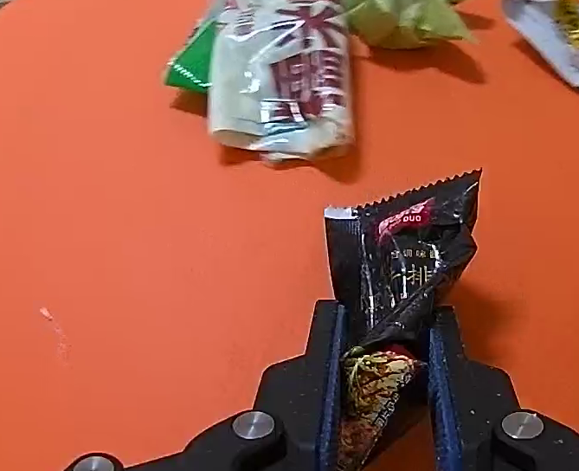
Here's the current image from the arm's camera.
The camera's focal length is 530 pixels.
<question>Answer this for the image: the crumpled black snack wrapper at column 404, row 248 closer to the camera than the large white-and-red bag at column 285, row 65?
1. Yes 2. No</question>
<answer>1</answer>
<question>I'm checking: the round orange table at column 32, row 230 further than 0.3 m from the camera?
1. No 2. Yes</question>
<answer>1</answer>
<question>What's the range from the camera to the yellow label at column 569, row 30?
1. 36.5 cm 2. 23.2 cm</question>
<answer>2</answer>
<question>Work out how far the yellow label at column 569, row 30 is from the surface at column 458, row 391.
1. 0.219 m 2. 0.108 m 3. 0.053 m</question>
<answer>1</answer>
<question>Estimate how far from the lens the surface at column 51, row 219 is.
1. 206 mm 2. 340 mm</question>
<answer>1</answer>
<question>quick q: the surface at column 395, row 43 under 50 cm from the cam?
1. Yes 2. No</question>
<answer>1</answer>
